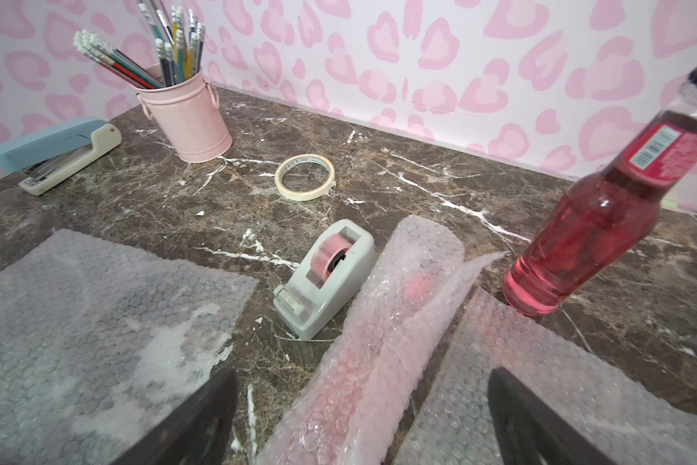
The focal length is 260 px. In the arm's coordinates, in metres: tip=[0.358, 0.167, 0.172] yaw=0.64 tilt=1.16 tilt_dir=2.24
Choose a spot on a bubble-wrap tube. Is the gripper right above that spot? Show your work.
Bubble-wrap tube: pixel (338, 425)
Where the gripper would land: (368, 418)
Offset right in the image: about -0.020 m
Offset up in the image: about -0.003 m
Image right, in the arm's axes = (cos(yaw), sin(yaw)) = (cos(0.64), sin(0.64)) = (0.802, 0.597)
Image up, in the arm's axes = (-sin(yaw), cos(yaw)) = (-0.597, 0.802)
Move = offset right * image right + offset up * image up = -0.020 * (0.802, 0.597) + (-0.003) * (-0.597, 0.802) = (-0.014, -0.014) m
New position = tip + move = (0.358, 0.167) + (-0.014, -0.014) = (0.344, 0.153) m
Length of the move = sqrt((-0.014)^2 + (-0.014)^2) = 0.01980 m
Lined up (within 0.02 m)? 0.01980 < 0.02, so yes
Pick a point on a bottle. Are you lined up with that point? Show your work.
Bottle: pixel (606, 212)
Where the gripper would land: (368, 418)
Offset right in the image: about 0.160 m
Offset up in the image: about 0.100 m
Image right, in the arm's axes = (cos(yaw), sin(yaw)) = (cos(0.64), sin(0.64)) = (0.802, 0.597)
Image up, in the arm's axes = (-sin(yaw), cos(yaw)) = (-0.597, 0.802)
Move = offset right * image right + offset up * image up = 0.160 * (0.802, 0.597) + 0.100 * (-0.597, 0.802) = (0.069, 0.176) m
New position = tip + move = (0.358, 0.167) + (0.069, 0.176) = (0.427, 0.343) m
Length of the move = sqrt(0.069^2 + 0.176^2) = 0.189 m
Lined up (within 0.02 m)? 0.189 >= 0.02, so no
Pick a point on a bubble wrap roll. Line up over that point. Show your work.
Bubble wrap roll: pixel (637, 430)
Where the gripper would land: (368, 418)
Offset right in the image: about 0.219 m
Offset up in the image: about 0.001 m
Image right, in the arm's axes = (cos(yaw), sin(yaw)) = (cos(0.64), sin(0.64)) = (0.802, 0.597)
Image up, in the arm's axes = (-sin(yaw), cos(yaw)) = (-0.597, 0.802)
Move = offset right * image right + offset up * image up = 0.219 * (0.802, 0.597) + 0.001 * (-0.597, 0.802) = (0.175, 0.132) m
New position = tip + move = (0.358, 0.167) + (0.175, 0.132) = (0.533, 0.299) m
Length of the move = sqrt(0.175^2 + 0.132^2) = 0.219 m
Lined up to begin with (within 0.02 m)? 0.219 >= 0.02, so no
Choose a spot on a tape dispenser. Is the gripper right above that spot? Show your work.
Tape dispenser: pixel (333, 272)
Where the gripper would land: (368, 418)
Offset right in the image: about -0.035 m
Offset up in the image: about 0.117 m
Image right, in the arm's axes = (cos(yaw), sin(yaw)) = (cos(0.64), sin(0.64)) = (0.802, 0.597)
Image up, in the arm's axes = (-sin(yaw), cos(yaw)) = (-0.597, 0.802)
Move = offset right * image right + offset up * image up = -0.035 * (0.802, 0.597) + 0.117 * (-0.597, 0.802) = (-0.098, 0.073) m
New position = tip + move = (0.358, 0.167) + (-0.098, 0.073) = (0.260, 0.240) m
Length of the move = sqrt((-0.098)^2 + 0.073^2) = 0.122 m
Lined up (within 0.02 m)? 0.122 >= 0.02, so no
